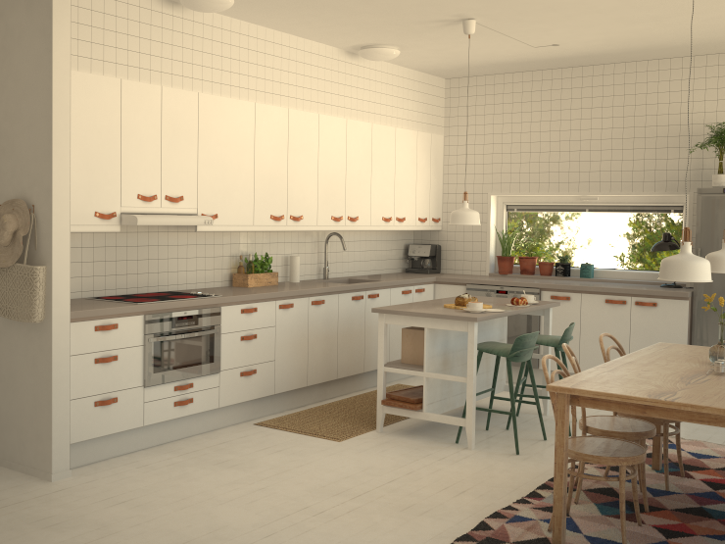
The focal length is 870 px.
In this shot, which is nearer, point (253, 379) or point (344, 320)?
point (253, 379)

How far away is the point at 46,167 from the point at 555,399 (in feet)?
9.55

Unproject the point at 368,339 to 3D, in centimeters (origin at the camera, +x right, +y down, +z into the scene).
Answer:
(5, 58, 745)

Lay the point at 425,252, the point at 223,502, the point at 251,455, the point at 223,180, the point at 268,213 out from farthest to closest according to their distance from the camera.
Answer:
1. the point at 425,252
2. the point at 268,213
3. the point at 223,180
4. the point at 251,455
5. the point at 223,502

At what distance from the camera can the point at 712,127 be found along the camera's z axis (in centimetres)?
714

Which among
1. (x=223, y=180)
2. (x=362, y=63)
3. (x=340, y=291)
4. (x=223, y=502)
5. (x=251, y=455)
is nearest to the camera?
(x=223, y=502)

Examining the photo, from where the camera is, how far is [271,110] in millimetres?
6565

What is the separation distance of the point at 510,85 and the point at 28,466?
5700 millimetres

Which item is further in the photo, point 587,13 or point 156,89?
point 587,13

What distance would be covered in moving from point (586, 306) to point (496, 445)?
7.26ft

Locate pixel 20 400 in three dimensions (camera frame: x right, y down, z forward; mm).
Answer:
(-1949, 732, 4849)

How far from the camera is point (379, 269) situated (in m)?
8.58

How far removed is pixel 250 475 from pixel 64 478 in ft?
3.41

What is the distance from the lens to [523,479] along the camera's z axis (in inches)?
199

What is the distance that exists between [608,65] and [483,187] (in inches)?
63.6

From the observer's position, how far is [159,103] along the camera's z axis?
18.4 feet

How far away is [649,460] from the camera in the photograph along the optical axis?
5.53 m

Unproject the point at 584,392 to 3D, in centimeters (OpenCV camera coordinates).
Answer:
(95, 52, 380)

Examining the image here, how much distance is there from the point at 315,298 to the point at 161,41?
2.29 m

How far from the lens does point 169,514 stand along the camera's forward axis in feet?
14.0

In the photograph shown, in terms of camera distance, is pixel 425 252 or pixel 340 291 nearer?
pixel 340 291

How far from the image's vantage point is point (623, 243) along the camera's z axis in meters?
8.11

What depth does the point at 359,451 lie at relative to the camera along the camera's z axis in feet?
18.2
